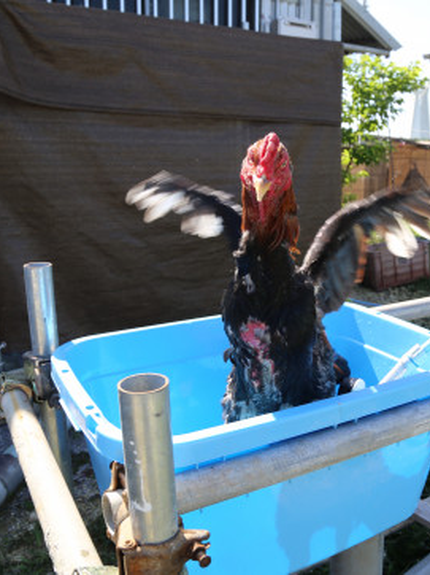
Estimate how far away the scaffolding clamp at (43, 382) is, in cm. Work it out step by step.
Edge pixels: (30, 351), (42, 402)
Actual span ~ 15.2 cm
Span in the image = sqrt((42 - 30)**2 + (402 - 351)**2) = 52 px
Focal length ~ 560 px
Depth = focal length * actual span / span in the image = 560 * 15.2 / 52 = 163.7 cm
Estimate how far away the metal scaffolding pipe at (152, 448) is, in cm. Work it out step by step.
Edge pixels: (142, 373), (155, 544)
Actual span ~ 24.6 cm
Span in the image = sqrt((155 - 142)**2 + (544 - 373)**2) = 171 px
Depth = focal length * actual span / span in the image = 560 * 24.6 / 171 = 80.6 cm
